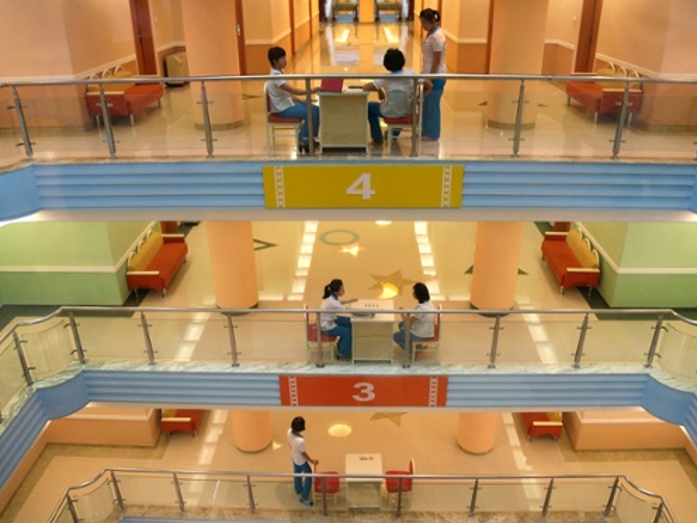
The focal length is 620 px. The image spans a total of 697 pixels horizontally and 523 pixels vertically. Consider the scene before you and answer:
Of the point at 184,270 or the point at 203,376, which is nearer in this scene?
the point at 203,376

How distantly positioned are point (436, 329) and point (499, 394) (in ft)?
3.99

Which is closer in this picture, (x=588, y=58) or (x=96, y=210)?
(x=96, y=210)

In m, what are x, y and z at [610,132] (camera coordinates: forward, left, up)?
(7.31, -3.08, 1.51)

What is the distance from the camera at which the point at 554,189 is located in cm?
731

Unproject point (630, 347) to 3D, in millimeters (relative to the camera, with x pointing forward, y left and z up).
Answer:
(8132, -3682, -1130)

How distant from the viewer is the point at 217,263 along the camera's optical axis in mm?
10249

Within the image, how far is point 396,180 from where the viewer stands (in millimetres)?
7203

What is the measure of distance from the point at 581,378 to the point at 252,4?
13263 millimetres

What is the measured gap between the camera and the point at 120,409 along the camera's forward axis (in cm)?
1146

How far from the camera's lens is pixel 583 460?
36.5 ft

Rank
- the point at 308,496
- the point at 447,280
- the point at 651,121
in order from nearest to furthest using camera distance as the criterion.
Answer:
the point at 651,121 < the point at 308,496 < the point at 447,280

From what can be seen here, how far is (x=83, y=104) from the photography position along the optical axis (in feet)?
24.2

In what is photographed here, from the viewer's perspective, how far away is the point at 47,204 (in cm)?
764

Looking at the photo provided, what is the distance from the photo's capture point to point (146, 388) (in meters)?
8.34

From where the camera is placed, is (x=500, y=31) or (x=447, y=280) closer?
(x=500, y=31)

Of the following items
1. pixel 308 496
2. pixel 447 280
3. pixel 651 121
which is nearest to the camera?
pixel 651 121

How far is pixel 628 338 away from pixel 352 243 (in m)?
6.80

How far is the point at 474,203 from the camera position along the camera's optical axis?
7.36m

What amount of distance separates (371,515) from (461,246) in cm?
630

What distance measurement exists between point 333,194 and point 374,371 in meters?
2.33

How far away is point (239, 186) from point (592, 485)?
6.76 metres

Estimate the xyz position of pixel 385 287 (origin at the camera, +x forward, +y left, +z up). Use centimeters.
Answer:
(1171, -70, -49)
